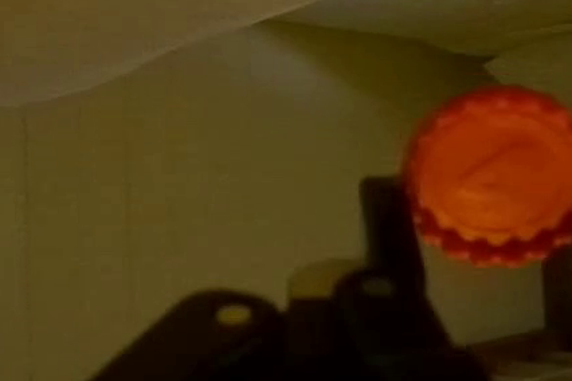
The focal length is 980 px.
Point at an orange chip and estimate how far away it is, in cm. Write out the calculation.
Position in the image: (505, 168)
Endpoints: (482, 87), (524, 265)
Size in the image = sqrt((524 - 482)**2 + (265 - 87)**2) = 183 px
Actual size ~ 3.0 cm
Distance from the camera = focal length * actual size / size in the image = 980 * 3.0 / 183 = 16.1 cm
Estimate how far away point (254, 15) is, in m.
0.599
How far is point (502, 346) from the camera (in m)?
1.928
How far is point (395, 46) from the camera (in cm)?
193.3
